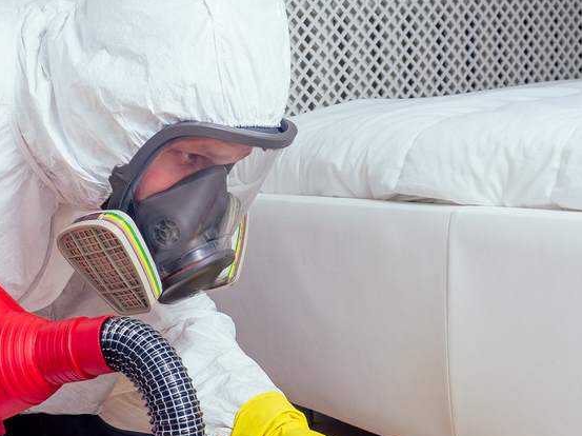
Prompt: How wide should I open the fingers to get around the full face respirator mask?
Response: About 0.17 m

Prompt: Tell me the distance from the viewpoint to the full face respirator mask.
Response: About 1.61 m

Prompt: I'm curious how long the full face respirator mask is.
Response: About 0.29 m

